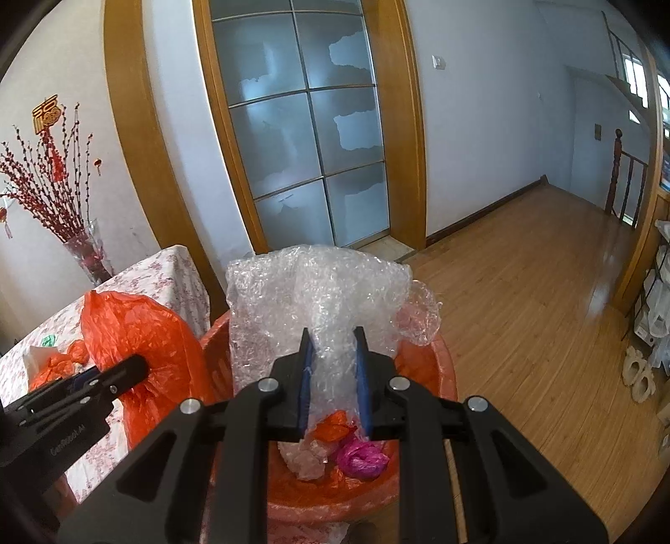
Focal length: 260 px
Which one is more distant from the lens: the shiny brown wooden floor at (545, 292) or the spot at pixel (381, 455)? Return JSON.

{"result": "shiny brown wooden floor at (545, 292)"}

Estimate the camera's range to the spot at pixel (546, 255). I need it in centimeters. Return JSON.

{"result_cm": 139.1}

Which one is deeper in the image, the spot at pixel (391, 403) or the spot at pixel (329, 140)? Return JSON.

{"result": "spot at pixel (329, 140)"}

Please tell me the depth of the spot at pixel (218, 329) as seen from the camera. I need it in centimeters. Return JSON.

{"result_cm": 29.2}

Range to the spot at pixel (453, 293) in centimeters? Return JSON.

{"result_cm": 129.6}

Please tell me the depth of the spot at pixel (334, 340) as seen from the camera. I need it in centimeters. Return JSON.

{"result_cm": 10.6}

